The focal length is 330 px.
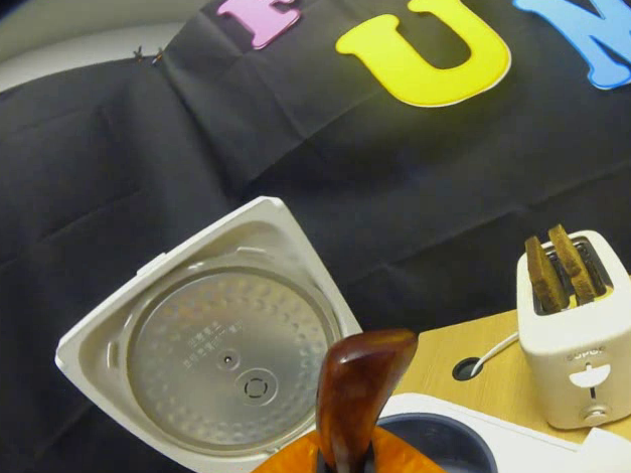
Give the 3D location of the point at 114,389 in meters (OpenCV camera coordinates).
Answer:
(-0.160, 0.123, 0.187)

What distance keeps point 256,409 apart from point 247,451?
5.3 centimetres

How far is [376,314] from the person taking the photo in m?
0.818

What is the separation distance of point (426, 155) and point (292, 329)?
21.45 inches

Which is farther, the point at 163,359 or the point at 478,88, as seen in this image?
the point at 478,88

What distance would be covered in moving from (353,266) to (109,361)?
0.660 meters

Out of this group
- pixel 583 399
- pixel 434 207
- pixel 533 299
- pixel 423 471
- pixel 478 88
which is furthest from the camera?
pixel 434 207

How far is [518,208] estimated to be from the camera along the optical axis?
57.5cm

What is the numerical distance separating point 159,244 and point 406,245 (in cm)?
63.2

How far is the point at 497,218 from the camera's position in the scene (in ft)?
1.992

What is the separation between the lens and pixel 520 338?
0.251 m

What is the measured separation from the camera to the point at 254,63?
2.529 ft

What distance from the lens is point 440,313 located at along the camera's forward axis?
738 mm

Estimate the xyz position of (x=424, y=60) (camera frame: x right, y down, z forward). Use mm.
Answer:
(211, -434, 560)

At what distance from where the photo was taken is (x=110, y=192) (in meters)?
0.767

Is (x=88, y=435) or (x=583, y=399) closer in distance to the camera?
(x=583, y=399)

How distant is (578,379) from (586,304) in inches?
3.38

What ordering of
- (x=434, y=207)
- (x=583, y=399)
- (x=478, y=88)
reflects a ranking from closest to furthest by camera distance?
(x=583, y=399)
(x=478, y=88)
(x=434, y=207)

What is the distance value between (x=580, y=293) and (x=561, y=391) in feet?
0.379

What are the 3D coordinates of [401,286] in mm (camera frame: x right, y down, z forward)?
(209, 135, 764)

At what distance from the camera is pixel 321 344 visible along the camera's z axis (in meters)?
0.278

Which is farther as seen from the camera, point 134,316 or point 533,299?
point 533,299

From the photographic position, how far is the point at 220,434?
22.5cm
